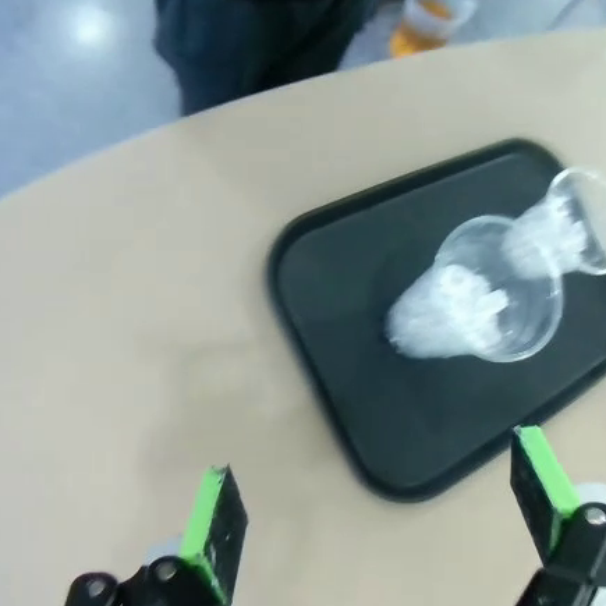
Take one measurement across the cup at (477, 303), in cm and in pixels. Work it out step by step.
Actual size ≈ 9.0 cm
Opposite edges: (430, 266), (536, 350)
Apparent size = √((536 − 430)² + (350 − 266)²) = 135 px
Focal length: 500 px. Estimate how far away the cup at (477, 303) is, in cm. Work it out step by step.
Depth = focal length × actual size ÷ apparent size = 500 × 9.0 ÷ 135 = 33.3 cm
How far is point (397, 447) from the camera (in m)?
0.440
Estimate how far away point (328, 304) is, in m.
0.438
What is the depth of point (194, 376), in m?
0.402
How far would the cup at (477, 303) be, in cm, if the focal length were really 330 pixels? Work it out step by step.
Depth = focal length × actual size ÷ apparent size = 330 × 9.0 ÷ 135 = 22.0 cm
